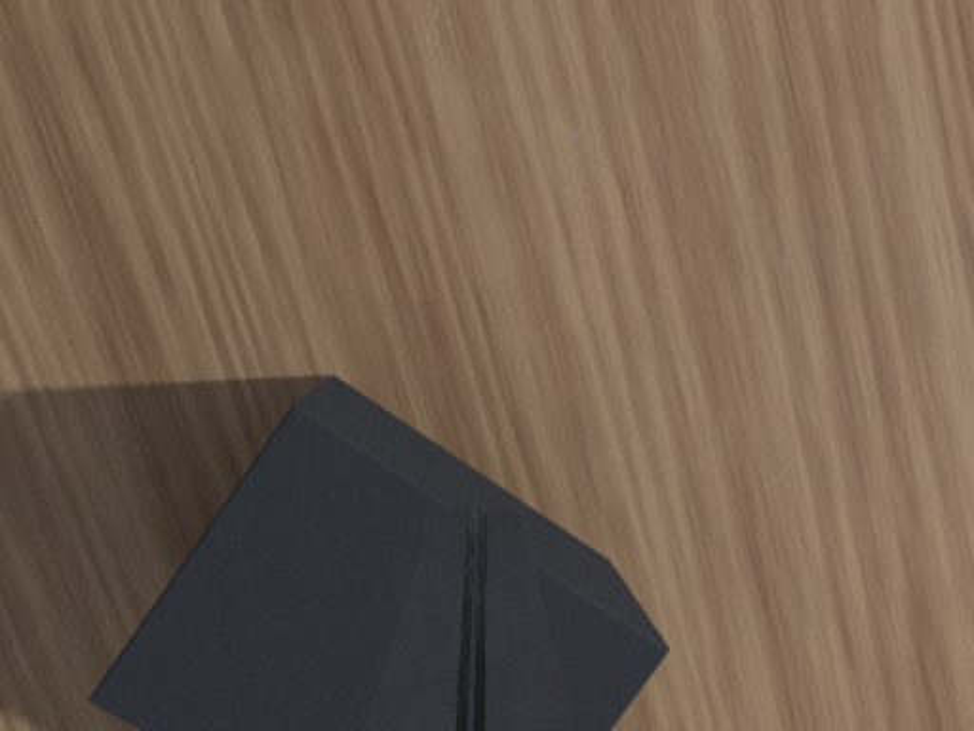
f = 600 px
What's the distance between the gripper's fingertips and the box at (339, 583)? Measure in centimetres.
5.8
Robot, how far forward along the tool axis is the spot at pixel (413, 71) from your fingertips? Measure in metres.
0.114
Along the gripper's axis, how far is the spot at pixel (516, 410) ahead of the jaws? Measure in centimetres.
9.4
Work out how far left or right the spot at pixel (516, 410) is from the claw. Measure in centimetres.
right: 1.0
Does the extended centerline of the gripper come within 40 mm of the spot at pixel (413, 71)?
No.
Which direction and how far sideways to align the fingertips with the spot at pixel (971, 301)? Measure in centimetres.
right: 15.5
